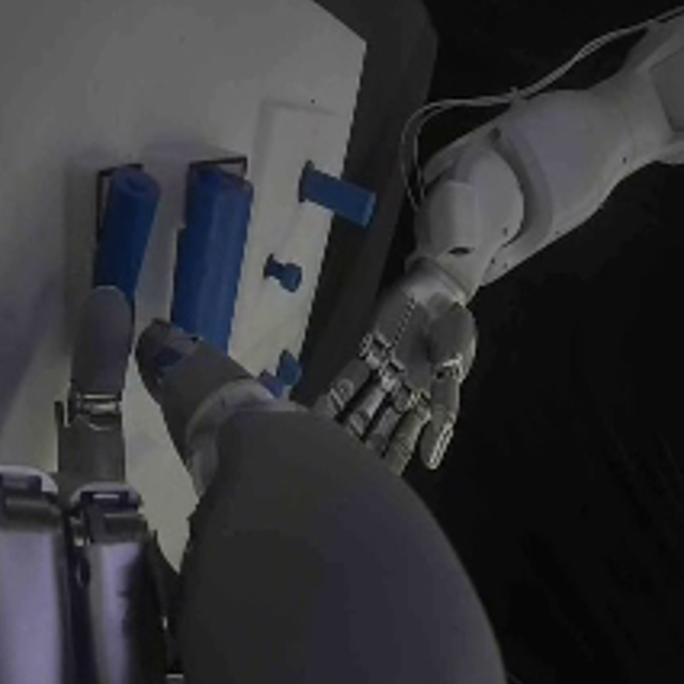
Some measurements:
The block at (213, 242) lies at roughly 0.15 m from the camera.
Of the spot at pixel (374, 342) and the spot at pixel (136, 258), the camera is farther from the spot at pixel (374, 342).
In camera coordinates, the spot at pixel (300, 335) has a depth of 0.39 m.
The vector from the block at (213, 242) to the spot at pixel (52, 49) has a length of 0.07 m.
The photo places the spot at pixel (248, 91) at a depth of 0.19 m.
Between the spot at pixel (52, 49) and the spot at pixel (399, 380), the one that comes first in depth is the spot at pixel (52, 49).
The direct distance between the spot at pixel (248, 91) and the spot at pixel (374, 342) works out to 0.23 m.
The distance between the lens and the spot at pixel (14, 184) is 0.09 m.
